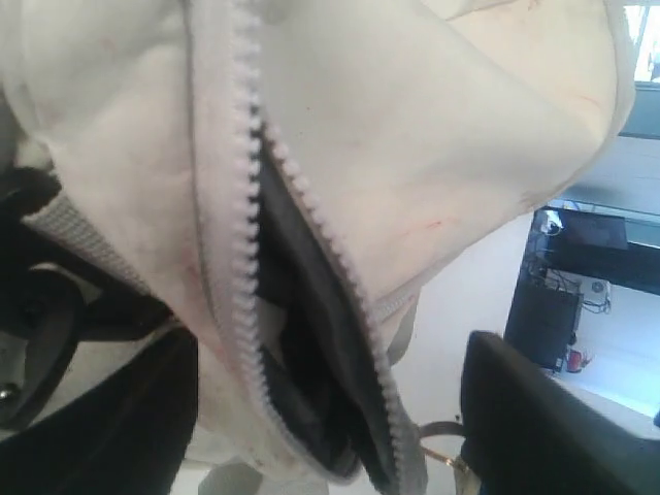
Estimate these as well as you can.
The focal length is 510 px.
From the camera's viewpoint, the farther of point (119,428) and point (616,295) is point (616,295).
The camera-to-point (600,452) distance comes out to 0.072 m.
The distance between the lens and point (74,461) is 0.065 m.
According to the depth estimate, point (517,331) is 3.572 m from the camera.
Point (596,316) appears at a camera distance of 4.059 m.
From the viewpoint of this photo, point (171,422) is 0.100 m away.
